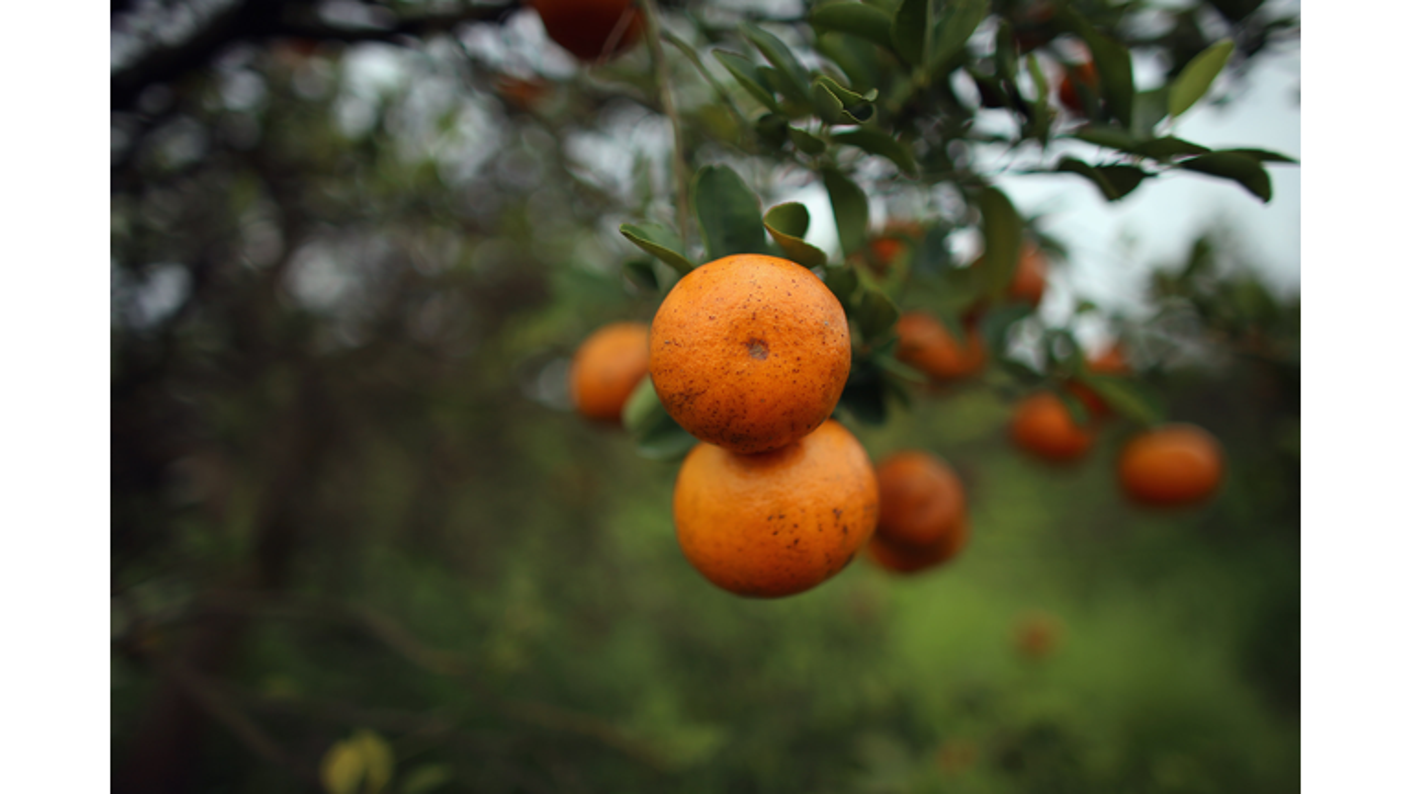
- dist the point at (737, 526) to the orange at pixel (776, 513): 1.3 centimeters
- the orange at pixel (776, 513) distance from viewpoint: 22.7 centimeters
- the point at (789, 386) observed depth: 20.0 centimeters
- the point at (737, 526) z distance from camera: 22.9 centimeters
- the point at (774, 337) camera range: 19.9 centimeters
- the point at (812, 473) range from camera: 23.3 centimeters
